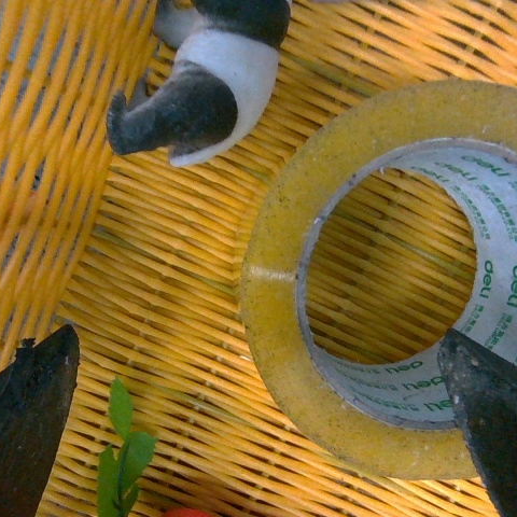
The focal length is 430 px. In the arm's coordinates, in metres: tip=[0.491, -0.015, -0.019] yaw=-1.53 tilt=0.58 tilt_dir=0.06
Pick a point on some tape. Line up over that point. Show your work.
Tape: pixel (481, 139)
Where the gripper would land: (253, 336)
Gap right in the image: about 0.058 m
Gap up in the image: about 0.054 m
Image right, in the arm's axes = (cos(yaw), sin(yaw)) = (cos(-1.53), sin(-1.53)) = (0.041, -0.999)
Image up, in the arm's axes = (-sin(yaw), cos(yaw)) = (0.999, 0.041)
Move = gap right * image right + gap up * image up = 0.058 * (0.041, -0.999) + 0.054 * (0.999, 0.041) = (0.056, -0.056) m
Target = tip + move = (0.491, -0.015) + (0.056, -0.056) = (0.547, -0.071) m
Length of the move = sqrt(0.056^2 + (-0.056)^2) = 0.079 m
Lined up to begin with (within 0.02 m)? 0.079 >= 0.02, so no
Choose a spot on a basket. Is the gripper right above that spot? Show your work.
Basket: pixel (46, 231)
Where the gripper would land: (253, 336)
Gap right in the image: about -0.068 m
Gap up in the image: about 0.031 m
Image right, in the arm's axes = (cos(yaw), sin(yaw)) = (cos(-1.53), sin(-1.53)) = (0.041, -0.999)
Image up, in the arm's axes = (-sin(yaw), cos(yaw)) = (0.999, 0.041)
Move = gap right * image right + gap up * image up = -0.068 * (0.041, -0.999) + 0.031 * (0.999, 0.041) = (0.028, 0.069) m
Target = tip + move = (0.491, -0.015) + (0.028, 0.069) = (0.519, 0.054) m
Length of the move = sqrt(0.028^2 + 0.069^2) = 0.074 m
Lined up (within 0.02 m)? 0.074 >= 0.02, so no
